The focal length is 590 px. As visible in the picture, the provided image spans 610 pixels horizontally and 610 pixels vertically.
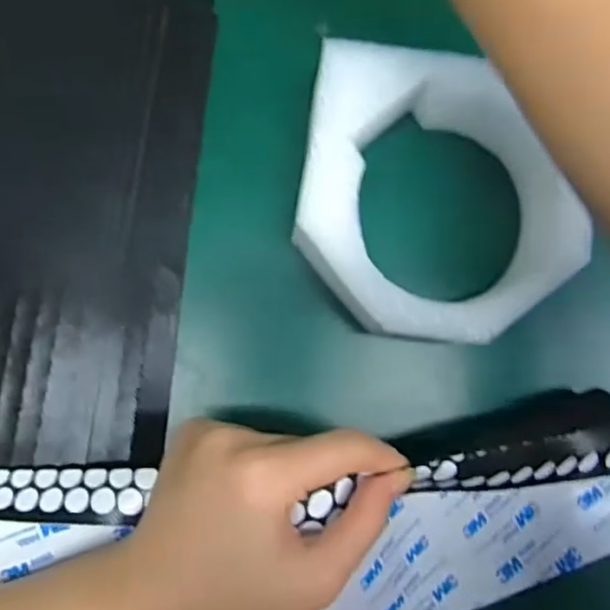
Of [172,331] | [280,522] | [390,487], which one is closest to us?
[280,522]

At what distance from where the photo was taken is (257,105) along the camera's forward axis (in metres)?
0.290

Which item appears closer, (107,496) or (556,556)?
(107,496)

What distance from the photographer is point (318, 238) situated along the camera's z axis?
0.247 m

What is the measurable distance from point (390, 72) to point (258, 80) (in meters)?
0.069

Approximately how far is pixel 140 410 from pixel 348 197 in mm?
131

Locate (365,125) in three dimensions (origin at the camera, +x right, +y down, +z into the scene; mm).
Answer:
(25, -75, 253)

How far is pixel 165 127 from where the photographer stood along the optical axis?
10.81 inches

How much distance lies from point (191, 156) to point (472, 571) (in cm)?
22.8

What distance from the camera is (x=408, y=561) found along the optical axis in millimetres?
246

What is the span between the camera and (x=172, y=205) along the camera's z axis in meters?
0.271

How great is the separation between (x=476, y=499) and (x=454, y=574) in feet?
0.113

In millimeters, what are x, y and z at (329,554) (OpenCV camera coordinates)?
(8, 82, 189)

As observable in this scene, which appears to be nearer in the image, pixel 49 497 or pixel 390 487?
pixel 390 487

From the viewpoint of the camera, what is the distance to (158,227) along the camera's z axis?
27.0 cm

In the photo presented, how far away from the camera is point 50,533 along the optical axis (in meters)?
0.240

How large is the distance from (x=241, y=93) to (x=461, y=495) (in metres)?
0.211

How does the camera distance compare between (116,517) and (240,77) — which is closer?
(116,517)

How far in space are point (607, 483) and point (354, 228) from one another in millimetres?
168

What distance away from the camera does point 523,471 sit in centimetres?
23.8

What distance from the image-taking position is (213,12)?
11.25 inches

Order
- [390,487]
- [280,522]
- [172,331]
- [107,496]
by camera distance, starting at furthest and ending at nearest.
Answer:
[172,331] > [107,496] > [390,487] > [280,522]

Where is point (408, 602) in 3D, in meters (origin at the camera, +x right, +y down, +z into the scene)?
(0.044, 0.127, 0.248)
